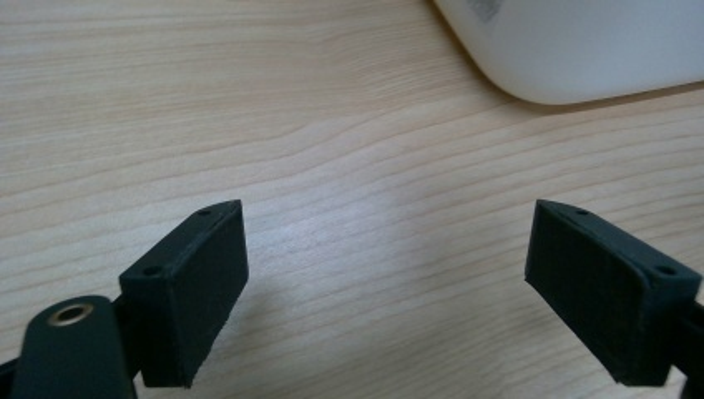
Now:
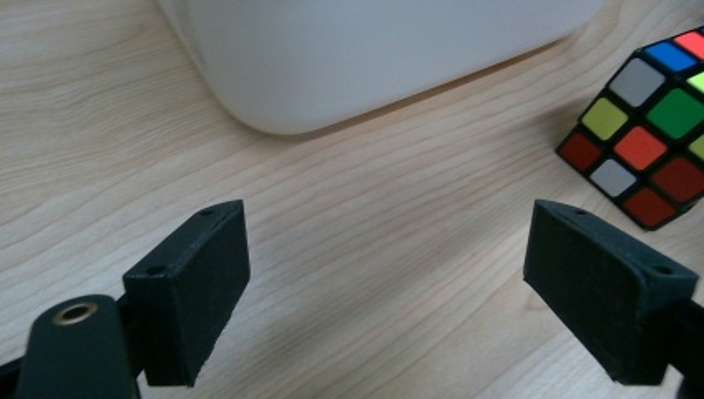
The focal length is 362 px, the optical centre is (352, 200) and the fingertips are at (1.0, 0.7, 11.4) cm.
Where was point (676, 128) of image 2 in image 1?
out of view
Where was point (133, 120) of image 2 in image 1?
[378, 64]
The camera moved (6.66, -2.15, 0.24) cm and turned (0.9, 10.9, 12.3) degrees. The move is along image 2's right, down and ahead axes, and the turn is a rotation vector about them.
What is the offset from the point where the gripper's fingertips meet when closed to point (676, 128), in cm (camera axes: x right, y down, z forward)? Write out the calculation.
Same point in image 1: out of view, so can't triangulate
Depth ≈ 13.5 cm
Right of the camera = (x - centre x) × depth / focal length = (676 - 352) × 13.5 / 362 = 12.1 cm
Down from the camera = (y - centre y) × depth / focal length = (128 - 200) × 13.5 / 362 = -2.7 cm
From the fingertips = (right, down, depth) - fingertips = (12.1, -2.7, 13.5) - (1.0, 0.7, 11.4) = (11.1, -3.4, 2.1) cm
Would the fingertips close on that exact spot? no
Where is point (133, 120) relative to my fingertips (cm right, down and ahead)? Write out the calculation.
Same point in image 1: (378, 64)
Lens distortion: small
Corrected for the turn = (378, 64) rotated by (-0.9, -10.9, -12.3) degrees = (280, 74)
Disparity in x = 280 - 133 = 147 px
Pixels from centre = 280 - 352 = -72 px
Depth = (focal length × move right - pixels from centre × move ahead) / disparity = (362 × 6.66 - (-72) × 0.24) / 147 = (2410.92 - (-17.28)) / 147 = 2428.2 / 147 = 16.5 cm
Right of the camera = (x - centre x) × depth / focal length = (133 - 352) × 16.5 / 362 = -10.0 cm
Down from the camera = (y - centre y) × depth / focal length = (120 - 200) × 16.5 / 362 = -3.6 cm
From the fingertips = (right, down, depth) - fingertips = (-10.0, -3.6, 16.5) - (1.0, 0.7, 11.4) = (-11.0, -4.3, 5.1) cm
Would the fingertips close on that exact spot? no
